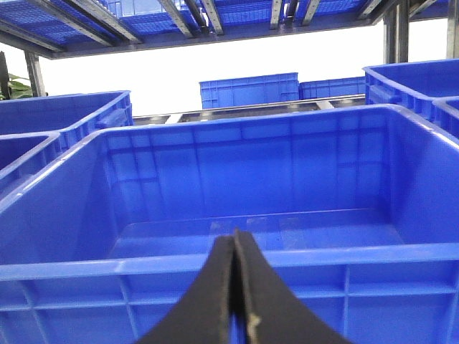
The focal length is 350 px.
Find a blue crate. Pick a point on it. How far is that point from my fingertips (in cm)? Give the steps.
Where the fingertips would meet: pixel (236, 260), depth ≈ 11.7 cm
Blue crate: pixel (277, 87), depth ≈ 152.9 cm
Ahead = object depth − fingertip depth = 152.9 − 11.7 = 141.2 cm
Right of the fingertips ≈ 21.6 cm
Down from the fingertips ≈ -36.1 cm
Total distance = √(ahead² + right² + down²) = √(141.2² + 21.6² + (-36.1)²) = 147.3 cm
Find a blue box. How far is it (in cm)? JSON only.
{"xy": [74, 115], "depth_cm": 85.3}
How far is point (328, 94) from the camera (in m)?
1.84
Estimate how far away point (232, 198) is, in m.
0.55
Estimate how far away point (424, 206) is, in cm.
39.9
